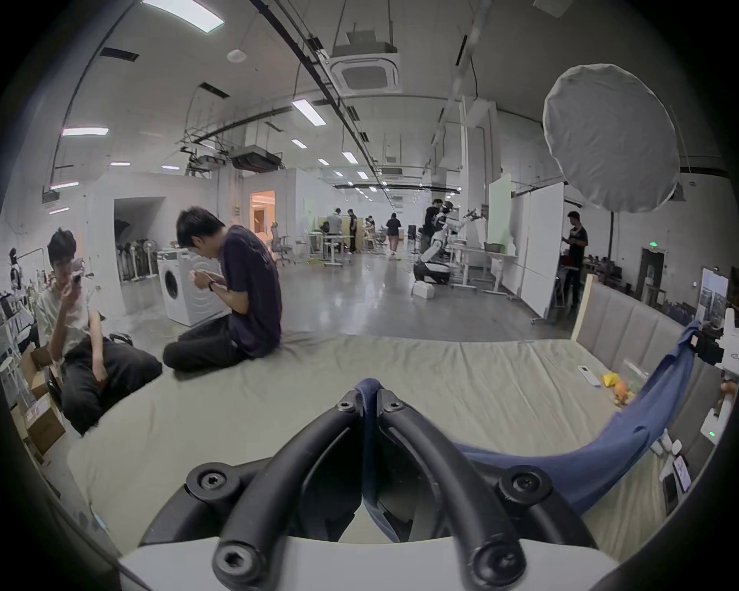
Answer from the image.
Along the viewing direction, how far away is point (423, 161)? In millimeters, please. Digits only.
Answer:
6296
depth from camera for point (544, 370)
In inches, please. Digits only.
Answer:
26.9
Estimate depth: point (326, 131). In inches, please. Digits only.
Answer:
211.0
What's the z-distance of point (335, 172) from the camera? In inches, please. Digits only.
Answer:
263.9
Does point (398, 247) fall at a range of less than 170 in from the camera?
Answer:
no
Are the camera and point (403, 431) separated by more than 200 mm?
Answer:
no
